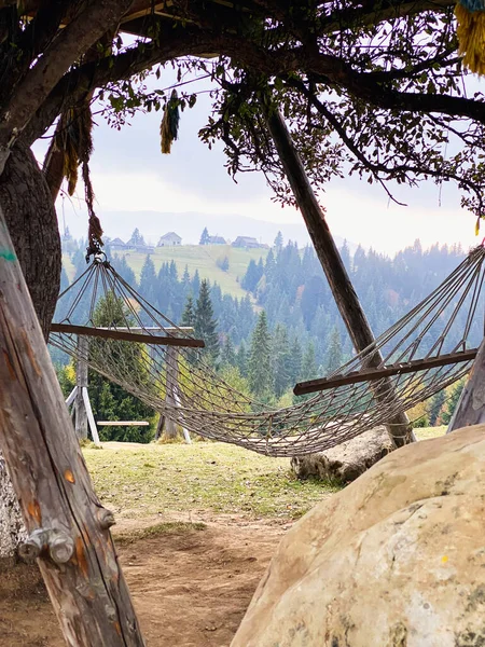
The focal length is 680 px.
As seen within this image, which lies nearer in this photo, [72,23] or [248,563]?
[72,23]

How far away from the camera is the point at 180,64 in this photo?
3357mm

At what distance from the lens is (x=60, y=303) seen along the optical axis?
37.7 m

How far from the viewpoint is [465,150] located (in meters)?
3.59

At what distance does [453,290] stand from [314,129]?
185 centimetres

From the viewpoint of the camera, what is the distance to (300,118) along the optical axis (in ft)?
13.1

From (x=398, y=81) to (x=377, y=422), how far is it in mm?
1565

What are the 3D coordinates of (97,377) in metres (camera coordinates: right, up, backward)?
(-2.71, -1.02, -12.77)

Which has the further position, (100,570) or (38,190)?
(38,190)

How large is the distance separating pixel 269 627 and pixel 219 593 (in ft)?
4.40

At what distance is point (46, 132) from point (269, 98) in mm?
1247

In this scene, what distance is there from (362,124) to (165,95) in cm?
103

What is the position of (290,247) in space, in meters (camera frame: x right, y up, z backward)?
(3.39, 5.37, -48.25)

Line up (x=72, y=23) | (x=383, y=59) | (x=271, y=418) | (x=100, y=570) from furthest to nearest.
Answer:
(x=383, y=59), (x=271, y=418), (x=72, y=23), (x=100, y=570)

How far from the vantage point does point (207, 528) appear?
3.11 metres

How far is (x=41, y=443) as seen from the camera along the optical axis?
4.52 feet

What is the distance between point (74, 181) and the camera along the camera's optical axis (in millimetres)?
2730

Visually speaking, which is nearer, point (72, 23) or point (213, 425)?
point (72, 23)

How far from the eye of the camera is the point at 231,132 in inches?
142

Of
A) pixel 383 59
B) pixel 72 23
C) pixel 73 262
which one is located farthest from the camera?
pixel 73 262

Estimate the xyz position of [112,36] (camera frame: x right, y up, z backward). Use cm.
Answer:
(-40, 89, -211)

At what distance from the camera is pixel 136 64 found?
92.6 inches

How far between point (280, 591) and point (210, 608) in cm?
111
